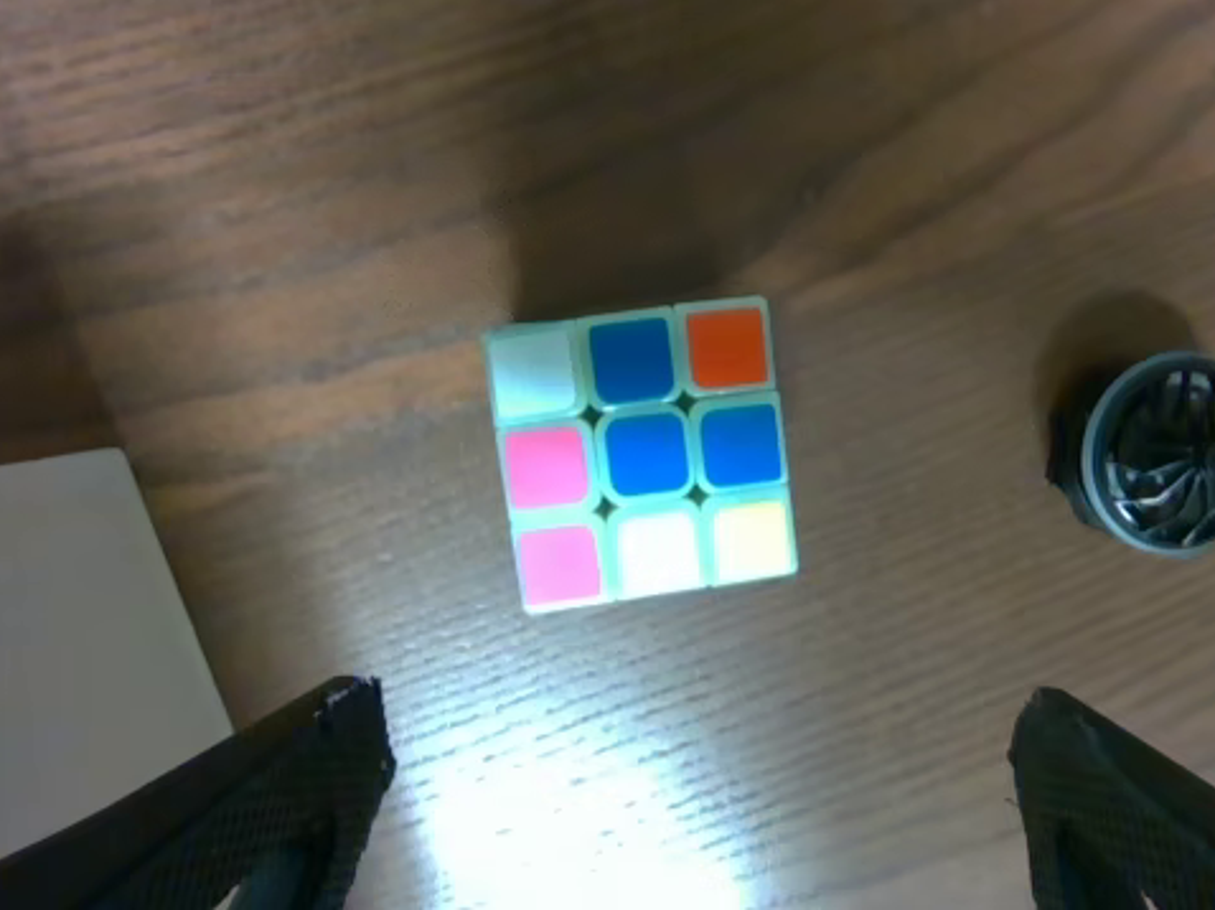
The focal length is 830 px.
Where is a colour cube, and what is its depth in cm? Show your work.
Position in the image: (634, 392)
Edges: (624, 314), (661, 594)
Size in pixels = √((661 - 624)² + (594 - 314)²) = 282 px
Physical size ≈ 5.5 cm
Distance = focal length · physical size / size in pixels = 830 · 5.5 / 282 = 16.2 cm
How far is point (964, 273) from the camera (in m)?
0.22
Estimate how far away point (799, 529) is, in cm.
22.4
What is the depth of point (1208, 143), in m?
0.23
